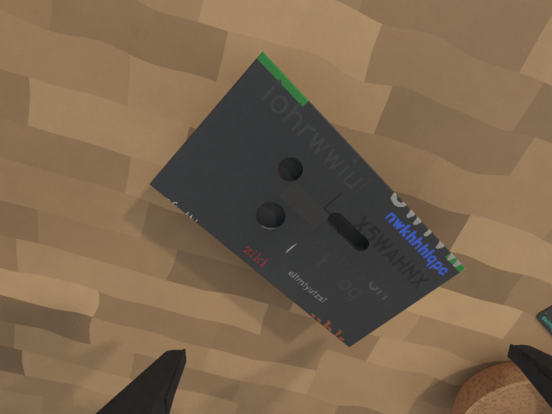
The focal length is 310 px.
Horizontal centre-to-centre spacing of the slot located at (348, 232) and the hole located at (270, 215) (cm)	3.0 cm
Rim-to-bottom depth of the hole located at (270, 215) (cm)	0.4 cm
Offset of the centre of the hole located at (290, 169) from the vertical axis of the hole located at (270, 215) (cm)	1.9 cm
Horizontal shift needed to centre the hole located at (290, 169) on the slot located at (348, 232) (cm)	3.3 cm
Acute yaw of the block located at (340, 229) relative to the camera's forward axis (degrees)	50°
